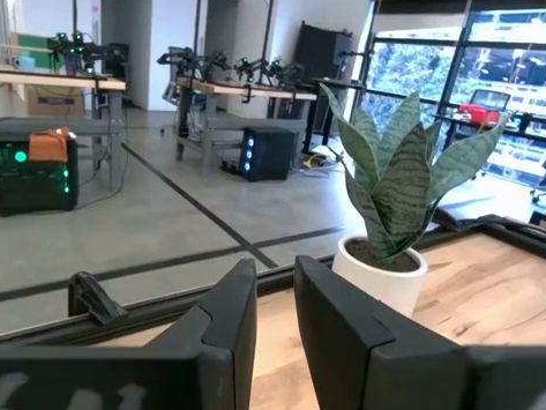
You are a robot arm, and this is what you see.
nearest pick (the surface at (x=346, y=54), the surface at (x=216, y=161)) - The surface at (x=216, y=161)
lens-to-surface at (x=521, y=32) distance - 4.16 meters
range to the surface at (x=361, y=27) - 4.91 meters
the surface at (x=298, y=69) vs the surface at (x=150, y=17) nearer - The surface at (x=298, y=69)
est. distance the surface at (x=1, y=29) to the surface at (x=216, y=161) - 2.47 meters
